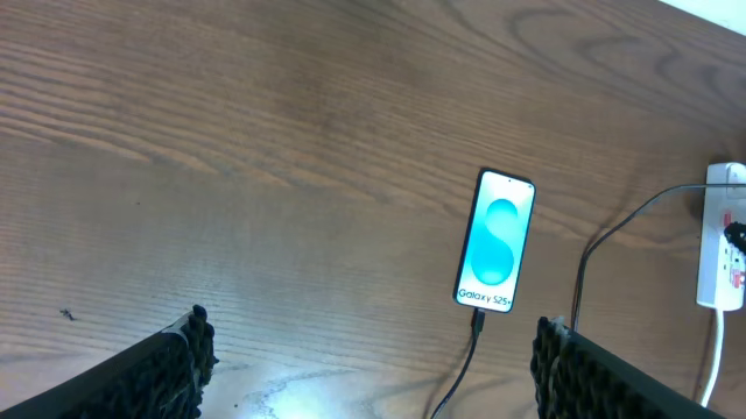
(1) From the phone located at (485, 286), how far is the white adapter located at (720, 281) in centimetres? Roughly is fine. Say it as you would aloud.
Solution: thirty-five centimetres
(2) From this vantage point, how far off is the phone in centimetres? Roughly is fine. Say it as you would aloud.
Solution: forty-four centimetres
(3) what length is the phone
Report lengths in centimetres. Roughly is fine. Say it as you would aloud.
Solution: sixteen centimetres
